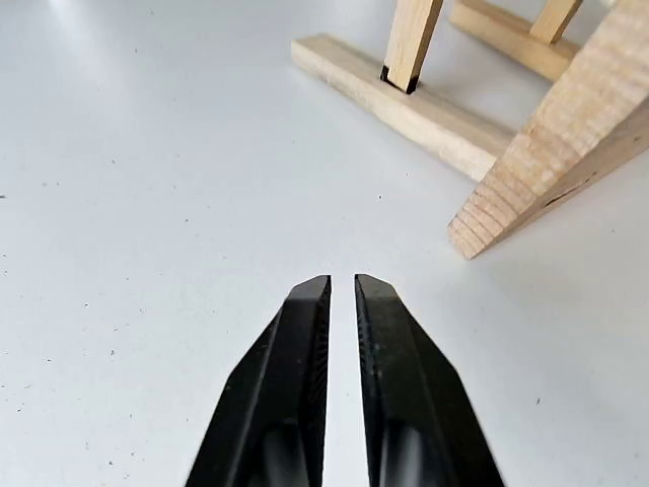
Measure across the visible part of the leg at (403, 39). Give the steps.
Real size ≈ 2.7 cm
Opposite edges: (390, 35), (427, 47)
Size in pixels = √((427 - 390)² + (47 - 35)²) = 39 px
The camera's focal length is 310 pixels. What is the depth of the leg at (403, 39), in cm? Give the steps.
Depth = focal length × real size / size in pixels = 310 × 2.7 / 39 = 21.5 cm
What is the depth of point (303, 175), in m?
0.20
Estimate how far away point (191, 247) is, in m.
0.17
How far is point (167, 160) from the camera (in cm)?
20.6
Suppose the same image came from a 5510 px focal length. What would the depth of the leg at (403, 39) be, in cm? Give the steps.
Depth = focal length × real size / size in pixels = 5510 × 2.7 / 39 = 381.5 cm
